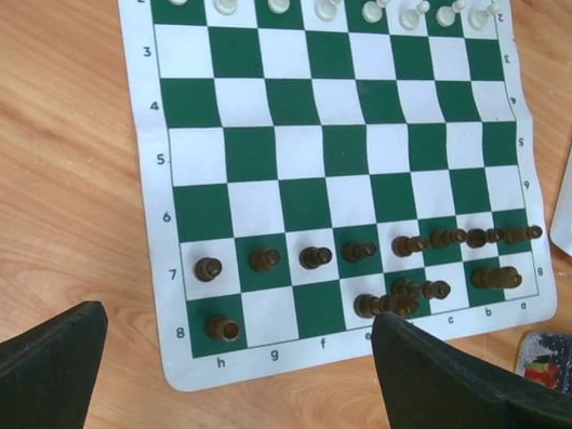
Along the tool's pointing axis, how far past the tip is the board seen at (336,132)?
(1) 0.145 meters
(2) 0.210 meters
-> 2
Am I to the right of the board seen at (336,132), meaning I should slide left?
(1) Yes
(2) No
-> 2
